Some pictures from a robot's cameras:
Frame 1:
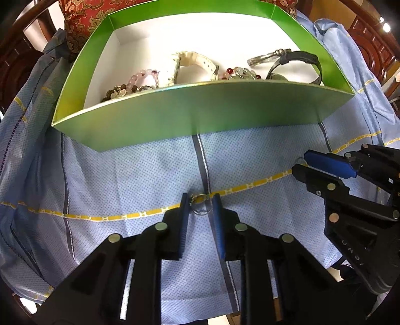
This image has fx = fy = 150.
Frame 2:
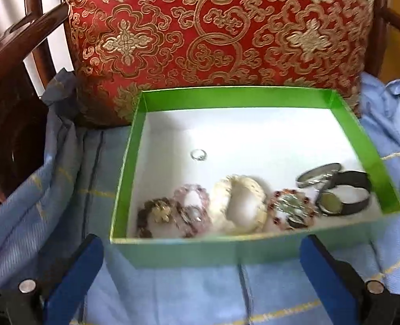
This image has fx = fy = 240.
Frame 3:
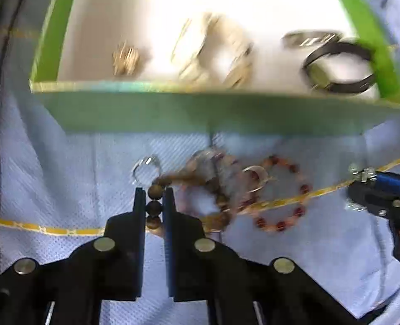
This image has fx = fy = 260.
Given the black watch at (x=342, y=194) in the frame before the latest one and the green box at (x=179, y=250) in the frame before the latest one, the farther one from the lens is the black watch.
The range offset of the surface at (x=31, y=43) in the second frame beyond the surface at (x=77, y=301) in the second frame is 14.4cm.
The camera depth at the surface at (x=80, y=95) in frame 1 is 10.4cm.
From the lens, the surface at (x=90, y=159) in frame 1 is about 13.4cm away.
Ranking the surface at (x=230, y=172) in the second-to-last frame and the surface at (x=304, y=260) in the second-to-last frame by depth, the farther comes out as the surface at (x=230, y=172) in the second-to-last frame.
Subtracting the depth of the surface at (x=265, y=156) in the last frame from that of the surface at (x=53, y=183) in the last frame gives -4.0cm.
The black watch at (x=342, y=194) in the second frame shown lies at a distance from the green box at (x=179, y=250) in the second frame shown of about 21.4cm.
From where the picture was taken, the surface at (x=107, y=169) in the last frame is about 15.0cm away.
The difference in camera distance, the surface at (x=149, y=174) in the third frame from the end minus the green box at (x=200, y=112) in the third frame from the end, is 2.8cm.
